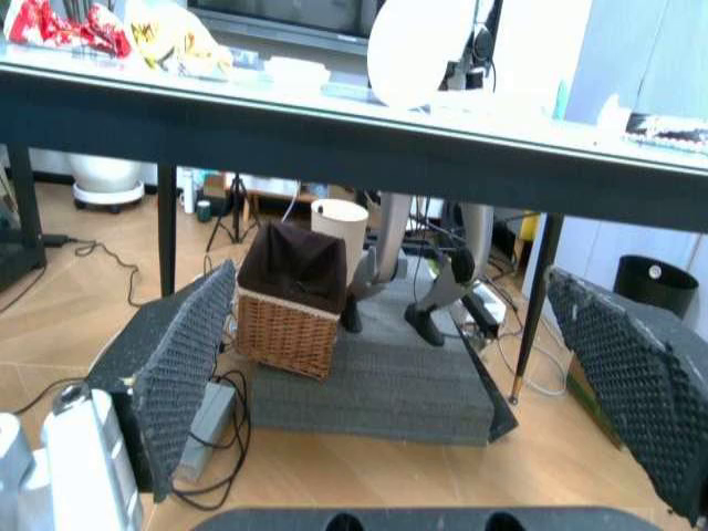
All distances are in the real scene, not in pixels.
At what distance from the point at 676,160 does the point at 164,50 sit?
468 millimetres

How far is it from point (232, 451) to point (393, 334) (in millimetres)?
646

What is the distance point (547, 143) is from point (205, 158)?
275 mm

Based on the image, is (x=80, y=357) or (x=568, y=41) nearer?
(x=80, y=357)

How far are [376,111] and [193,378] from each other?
22.9cm

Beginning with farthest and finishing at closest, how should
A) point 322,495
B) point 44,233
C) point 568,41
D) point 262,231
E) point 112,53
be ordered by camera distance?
point 568,41 > point 44,233 > point 262,231 > point 322,495 > point 112,53

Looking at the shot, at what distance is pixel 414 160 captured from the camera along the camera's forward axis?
29.0 cm

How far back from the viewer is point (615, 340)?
0.324 ft

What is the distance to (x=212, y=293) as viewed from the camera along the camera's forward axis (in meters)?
0.104

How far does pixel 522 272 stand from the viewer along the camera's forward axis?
232.5 centimetres

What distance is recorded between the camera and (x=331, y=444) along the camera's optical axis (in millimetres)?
1077

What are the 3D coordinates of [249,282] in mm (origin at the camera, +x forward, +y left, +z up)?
(1020, 296, -38)

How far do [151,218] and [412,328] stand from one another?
1.744m

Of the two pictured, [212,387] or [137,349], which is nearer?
[137,349]

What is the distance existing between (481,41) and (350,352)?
863mm

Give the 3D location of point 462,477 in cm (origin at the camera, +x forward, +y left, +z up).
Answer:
(104.6, -32.5, -47.1)

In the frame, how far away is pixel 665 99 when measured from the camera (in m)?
1.323

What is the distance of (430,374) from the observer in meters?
1.208

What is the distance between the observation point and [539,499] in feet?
3.332

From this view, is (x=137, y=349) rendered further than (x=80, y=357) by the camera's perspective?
No

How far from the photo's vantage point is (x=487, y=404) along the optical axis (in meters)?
1.122

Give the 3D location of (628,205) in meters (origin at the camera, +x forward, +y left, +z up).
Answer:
(0.321, -0.250, 0.040)

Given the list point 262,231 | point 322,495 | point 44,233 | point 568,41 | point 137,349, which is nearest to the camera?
point 137,349
